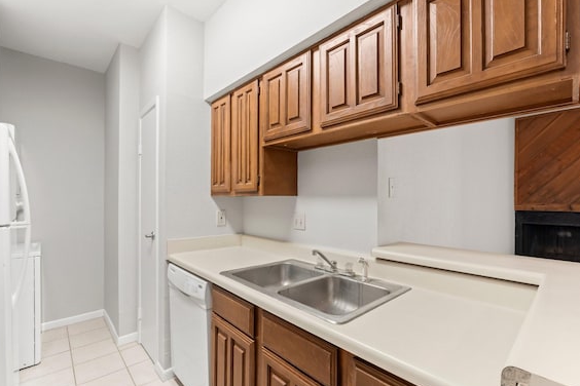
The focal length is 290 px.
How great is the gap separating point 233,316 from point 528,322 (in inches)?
47.9

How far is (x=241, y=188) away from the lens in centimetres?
207

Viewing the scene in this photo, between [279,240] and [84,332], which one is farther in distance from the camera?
[84,332]

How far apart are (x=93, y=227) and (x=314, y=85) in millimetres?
3096

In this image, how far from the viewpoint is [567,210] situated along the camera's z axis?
2.38 metres

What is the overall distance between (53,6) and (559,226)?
4.45m

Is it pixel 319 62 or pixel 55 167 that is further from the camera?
pixel 55 167

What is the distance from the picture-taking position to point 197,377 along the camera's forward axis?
1794 millimetres

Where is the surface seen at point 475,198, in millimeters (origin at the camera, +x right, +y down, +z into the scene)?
(1600, 48, 2464)

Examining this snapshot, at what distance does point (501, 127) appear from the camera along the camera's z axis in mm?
2540

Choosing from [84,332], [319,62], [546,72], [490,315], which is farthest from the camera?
[84,332]

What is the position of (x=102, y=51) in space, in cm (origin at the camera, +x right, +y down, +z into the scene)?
(-184, -139, 294)

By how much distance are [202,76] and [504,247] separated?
3.04 metres

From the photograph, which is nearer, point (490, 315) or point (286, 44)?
point (490, 315)

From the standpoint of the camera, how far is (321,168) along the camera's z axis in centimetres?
193

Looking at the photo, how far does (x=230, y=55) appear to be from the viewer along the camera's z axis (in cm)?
208

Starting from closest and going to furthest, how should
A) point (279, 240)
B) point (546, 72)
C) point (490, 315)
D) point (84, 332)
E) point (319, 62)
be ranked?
1. point (546, 72)
2. point (490, 315)
3. point (319, 62)
4. point (279, 240)
5. point (84, 332)

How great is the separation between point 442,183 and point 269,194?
137cm

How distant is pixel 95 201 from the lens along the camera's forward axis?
336 cm

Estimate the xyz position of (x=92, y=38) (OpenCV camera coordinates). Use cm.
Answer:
(-178, -140, 270)

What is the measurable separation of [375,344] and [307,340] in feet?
0.99

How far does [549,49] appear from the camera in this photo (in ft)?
2.63

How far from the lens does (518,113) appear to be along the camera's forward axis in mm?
1147
